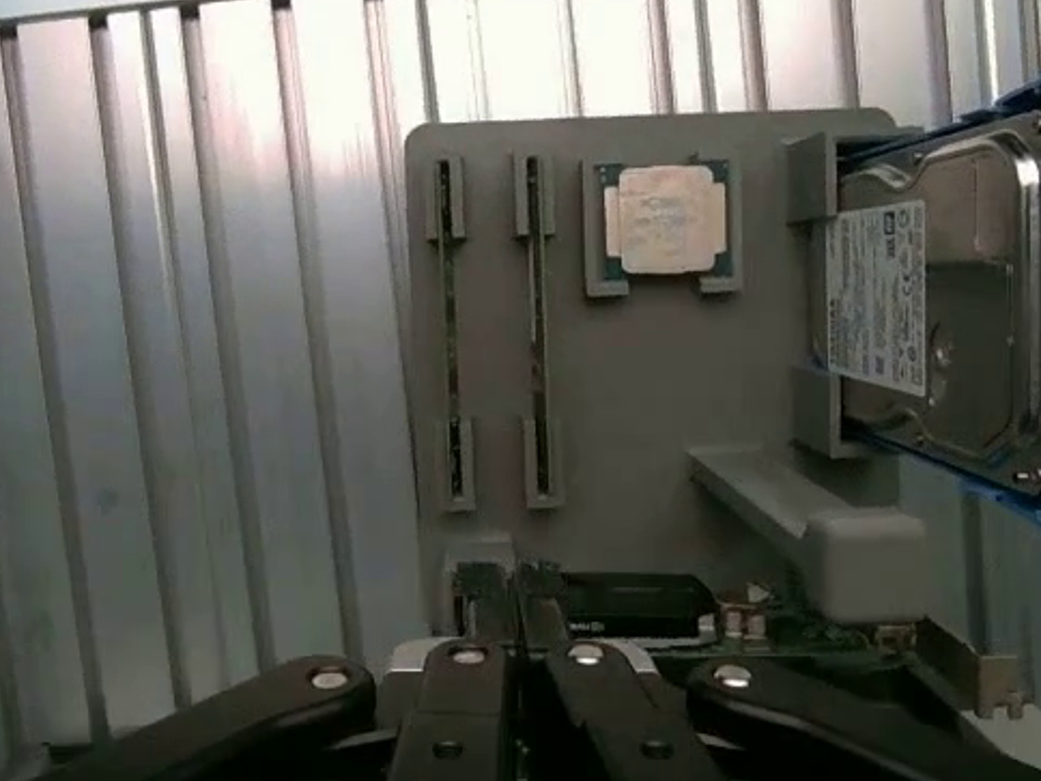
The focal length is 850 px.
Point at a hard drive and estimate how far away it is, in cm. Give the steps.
Pixel: (971, 338)
Edge pixels: (968, 128), (968, 474)
Span in the image = 474 - 128 = 346 px
Actual span ~ 10.1 cm
Depth = focal length * actual span / span in the image = 850 * 10.1 / 346 = 24.8 cm
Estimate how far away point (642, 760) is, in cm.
8.1
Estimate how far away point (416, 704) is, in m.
0.093
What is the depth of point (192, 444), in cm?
36.7
